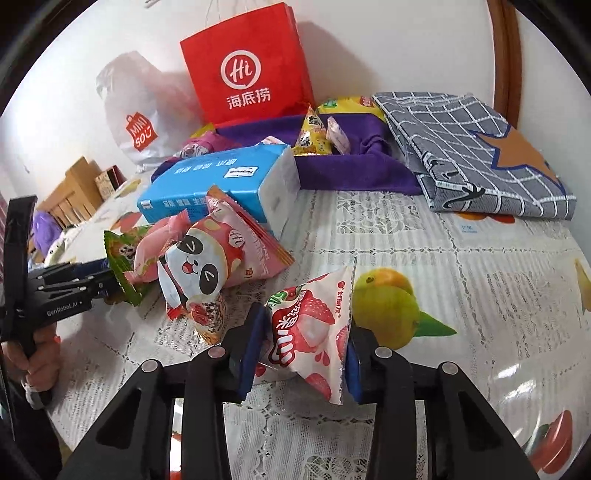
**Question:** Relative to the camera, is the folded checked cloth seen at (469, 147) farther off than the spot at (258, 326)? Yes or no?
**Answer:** yes

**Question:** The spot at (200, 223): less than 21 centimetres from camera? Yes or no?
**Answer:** yes

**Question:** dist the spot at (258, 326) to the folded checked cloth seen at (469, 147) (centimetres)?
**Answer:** 33.7 centimetres

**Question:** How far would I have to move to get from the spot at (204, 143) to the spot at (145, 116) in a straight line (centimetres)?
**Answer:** 26.1 centimetres

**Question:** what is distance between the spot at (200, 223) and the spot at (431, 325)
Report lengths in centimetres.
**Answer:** 14.8 centimetres

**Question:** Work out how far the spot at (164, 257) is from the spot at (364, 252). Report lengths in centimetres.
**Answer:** 13.7 centimetres

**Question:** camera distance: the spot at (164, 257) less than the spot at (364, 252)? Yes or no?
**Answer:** yes

